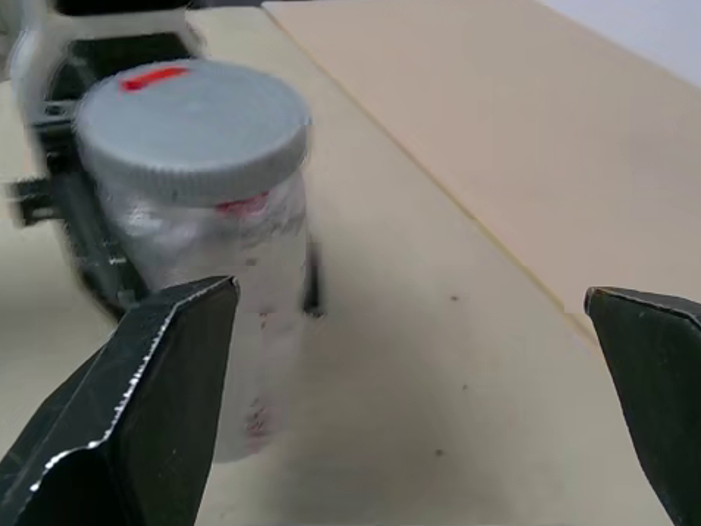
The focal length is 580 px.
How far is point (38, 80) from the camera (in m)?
0.181
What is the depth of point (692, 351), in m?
0.073
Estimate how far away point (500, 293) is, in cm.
35.9
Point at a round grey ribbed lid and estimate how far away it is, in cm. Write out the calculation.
Pixel: (188, 131)
Opposite edges: (77, 133), (306, 133)
Apparent size = 306 - 77 = 229 px
True size: about 5.0 cm
Distance from the camera = focal length * true size / apparent size = 580 * 5.0 / 229 = 12.7 cm
